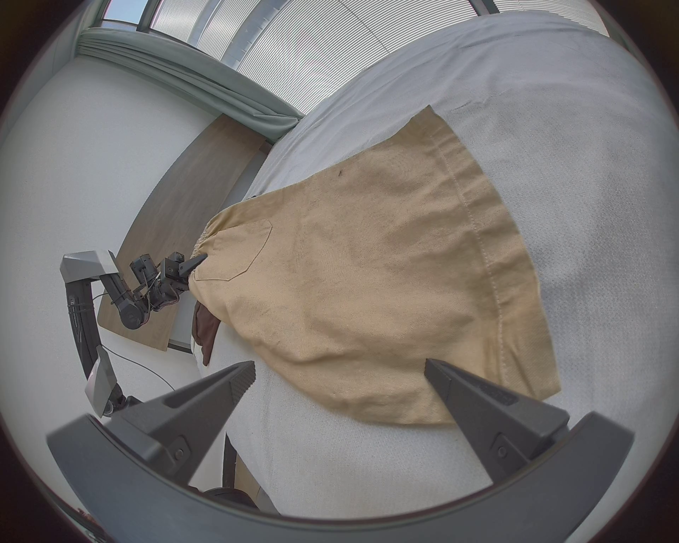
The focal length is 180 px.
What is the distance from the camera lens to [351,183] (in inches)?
7.81

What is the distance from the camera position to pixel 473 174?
10.4 cm

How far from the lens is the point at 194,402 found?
0.136 ft

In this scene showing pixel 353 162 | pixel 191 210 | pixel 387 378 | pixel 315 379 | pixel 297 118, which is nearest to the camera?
pixel 387 378

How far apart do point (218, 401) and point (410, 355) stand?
9.8 cm

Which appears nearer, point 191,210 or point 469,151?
point 469,151

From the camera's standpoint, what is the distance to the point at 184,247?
758mm

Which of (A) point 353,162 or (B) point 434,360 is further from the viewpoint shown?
(A) point 353,162

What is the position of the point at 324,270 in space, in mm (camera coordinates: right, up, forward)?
(-14, 1, 178)

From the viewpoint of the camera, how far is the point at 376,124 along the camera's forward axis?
9.29 inches

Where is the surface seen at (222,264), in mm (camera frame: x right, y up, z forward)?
(-176, 11, 250)

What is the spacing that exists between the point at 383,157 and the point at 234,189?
44.29 inches

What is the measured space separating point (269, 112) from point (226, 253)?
4.028 feet

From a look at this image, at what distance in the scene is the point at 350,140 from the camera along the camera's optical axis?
0.273m

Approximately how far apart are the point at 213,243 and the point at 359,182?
26.7cm

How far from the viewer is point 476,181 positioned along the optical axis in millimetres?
101

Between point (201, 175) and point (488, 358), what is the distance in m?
1.301

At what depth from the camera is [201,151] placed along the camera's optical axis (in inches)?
32.33

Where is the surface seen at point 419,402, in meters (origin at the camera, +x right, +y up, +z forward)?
(0.042, -0.068, 0.079)

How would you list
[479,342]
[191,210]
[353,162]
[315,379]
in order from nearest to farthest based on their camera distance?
[479,342] < [315,379] < [353,162] < [191,210]

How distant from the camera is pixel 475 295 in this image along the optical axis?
87 millimetres

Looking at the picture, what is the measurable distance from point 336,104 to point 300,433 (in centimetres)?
84.4

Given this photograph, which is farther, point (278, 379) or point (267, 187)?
point (267, 187)
